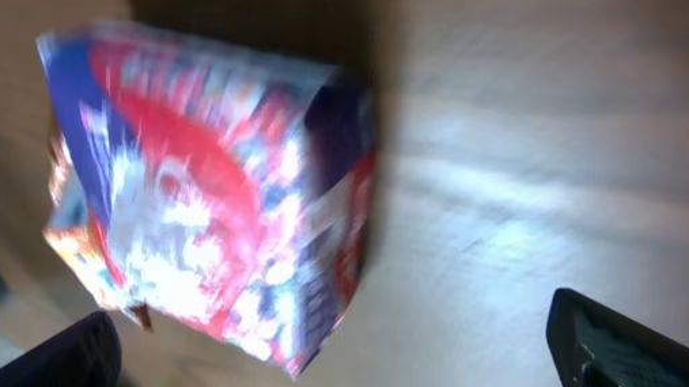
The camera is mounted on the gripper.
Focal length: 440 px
Point [140, 16] and point [480, 166]: which one is nearer to the camera?
point [480, 166]
Point [682, 34]: more than 90 millimeters from the lens or not? (yes/no)
yes
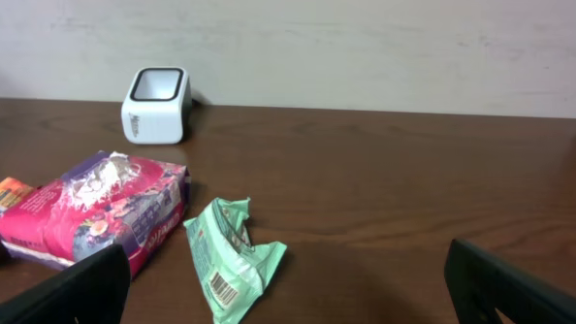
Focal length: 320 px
Point [408, 85] and point [574, 226]: which one is nearer to the camera?
point [574, 226]
Point [519, 73]: more than 250 millimeters from the lens or not? (yes/no)
yes
